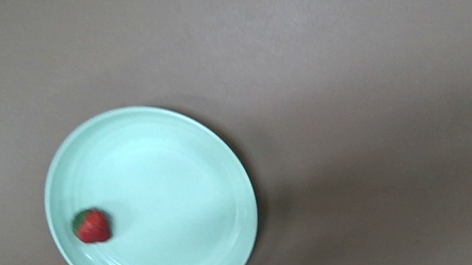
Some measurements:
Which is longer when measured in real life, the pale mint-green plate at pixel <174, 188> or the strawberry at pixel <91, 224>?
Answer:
pale mint-green plate
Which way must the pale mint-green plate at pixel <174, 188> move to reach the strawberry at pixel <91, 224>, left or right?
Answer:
left
